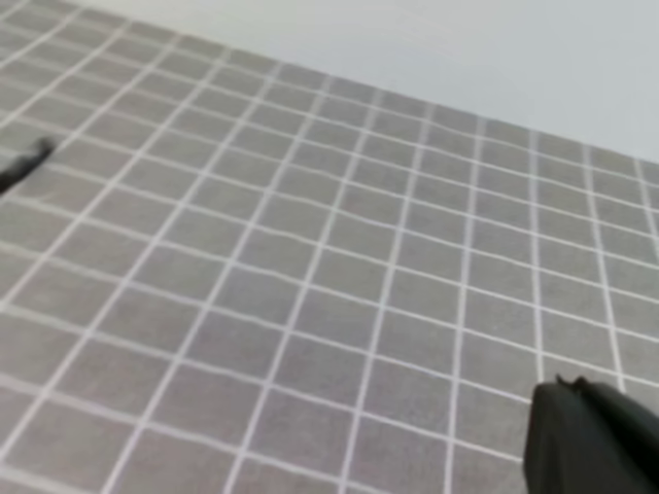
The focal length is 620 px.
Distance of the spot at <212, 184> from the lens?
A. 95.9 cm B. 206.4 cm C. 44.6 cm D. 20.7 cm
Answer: C.
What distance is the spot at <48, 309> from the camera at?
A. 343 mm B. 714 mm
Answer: A.
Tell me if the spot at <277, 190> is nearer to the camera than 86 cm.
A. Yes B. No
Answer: A.
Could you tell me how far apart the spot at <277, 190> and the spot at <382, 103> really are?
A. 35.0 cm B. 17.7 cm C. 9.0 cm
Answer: B.
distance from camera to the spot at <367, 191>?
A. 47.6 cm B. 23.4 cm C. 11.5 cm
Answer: A.
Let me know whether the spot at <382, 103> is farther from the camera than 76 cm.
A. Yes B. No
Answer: B.
